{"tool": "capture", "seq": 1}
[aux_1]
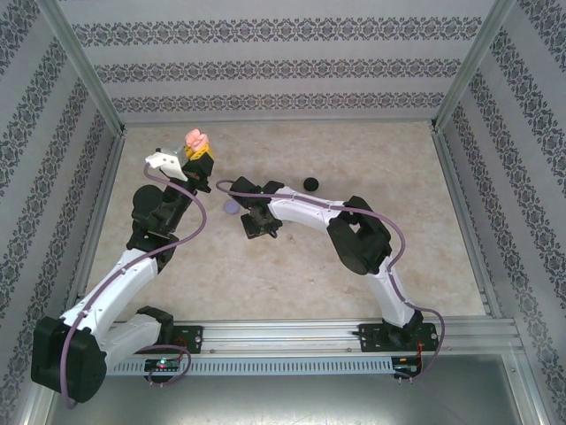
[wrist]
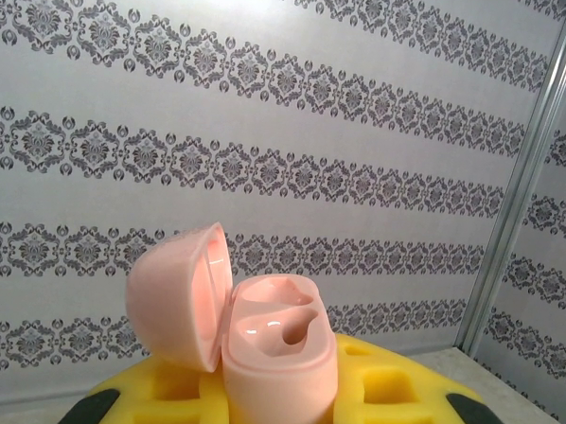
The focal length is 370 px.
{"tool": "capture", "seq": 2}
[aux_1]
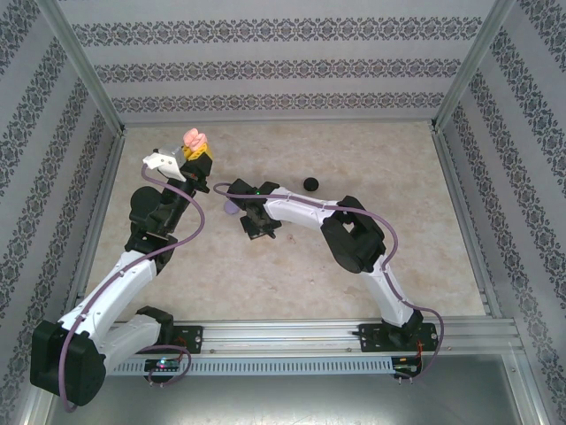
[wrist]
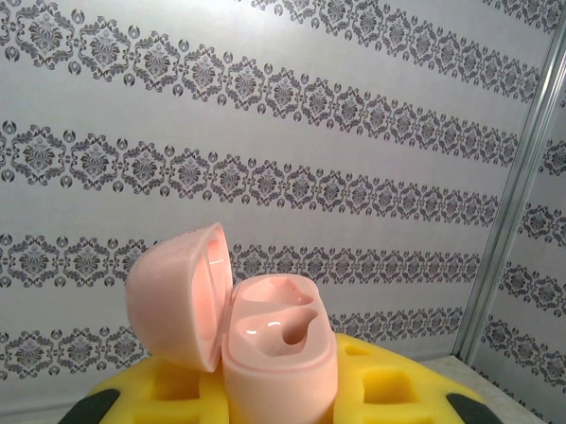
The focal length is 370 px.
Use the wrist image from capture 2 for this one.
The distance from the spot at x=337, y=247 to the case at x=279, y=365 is 61.6 cm.
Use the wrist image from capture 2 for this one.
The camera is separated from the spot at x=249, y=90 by 52.5 cm.
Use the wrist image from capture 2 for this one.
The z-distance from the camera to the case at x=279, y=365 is 5.8 cm.
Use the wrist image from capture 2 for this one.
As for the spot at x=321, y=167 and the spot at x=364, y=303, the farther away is the spot at x=364, y=303.
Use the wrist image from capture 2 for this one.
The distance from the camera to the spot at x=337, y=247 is 66.5 cm.
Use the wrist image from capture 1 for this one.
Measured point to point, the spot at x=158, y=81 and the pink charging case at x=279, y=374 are 47.8 cm apart.
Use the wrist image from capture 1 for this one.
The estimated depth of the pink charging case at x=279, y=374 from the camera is 5.7 cm.
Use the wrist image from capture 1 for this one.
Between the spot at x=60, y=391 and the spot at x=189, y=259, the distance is 59.1 cm.
